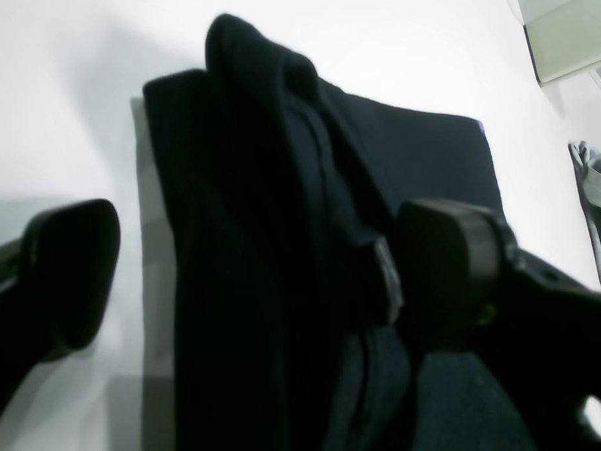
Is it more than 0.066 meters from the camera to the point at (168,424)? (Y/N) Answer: Y
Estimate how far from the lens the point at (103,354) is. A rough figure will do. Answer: 0.10 meters
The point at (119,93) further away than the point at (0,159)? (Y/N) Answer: Y
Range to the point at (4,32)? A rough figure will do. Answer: 0.10 meters
